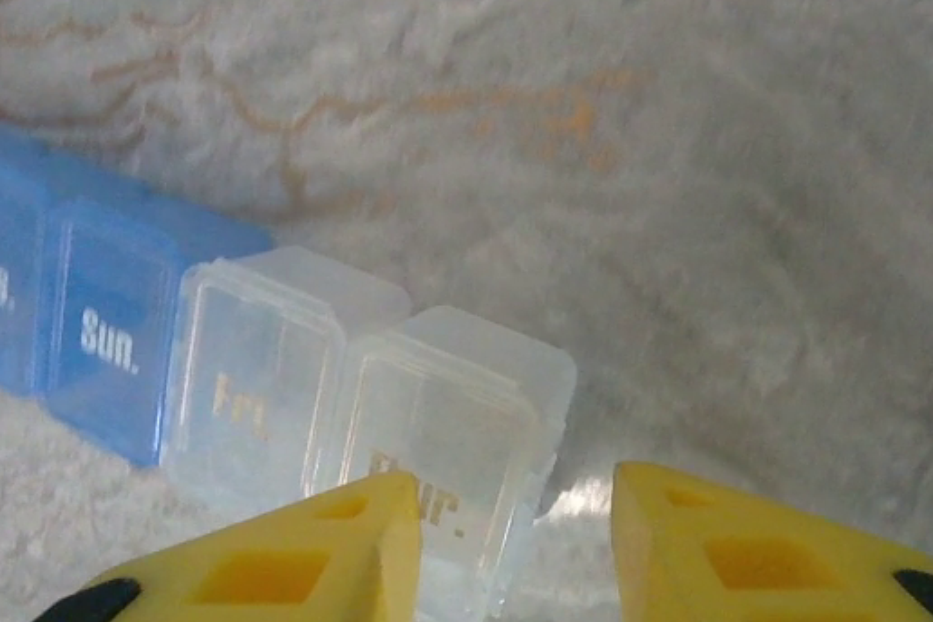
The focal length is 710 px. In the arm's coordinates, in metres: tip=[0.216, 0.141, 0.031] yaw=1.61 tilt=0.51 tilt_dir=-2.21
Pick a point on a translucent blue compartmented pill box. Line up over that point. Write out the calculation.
Translucent blue compartmented pill box: pixel (58, 264)
Where the gripper would land: (517, 500)
Gap right in the picture ≈ -0.077 m
Gap up in the picture ≈ 0.029 m
Picture right, in the arm's axes = (cos(yaw), sin(yaw)) = (cos(1.61), sin(1.61)) = (-0.039, 0.999)
Picture up, in the arm's axes = (-sin(yaw), cos(yaw)) = (-0.999, -0.039)
Move = gap right · picture right + gap up · picture up = -0.077 · (-0.039, 0.999) + 0.029 · (-0.999, -0.039) = (-0.026, -0.078) m
New position = tip + move = (0.216, 0.141) + (-0.026, -0.078) = (0.190, 0.063) m
Distance to move = √((-0.026)² + (-0.078)²) = 0.082 m
Lined up to begin with (within 0.02 m)? 0.082 ≥ 0.02, so no
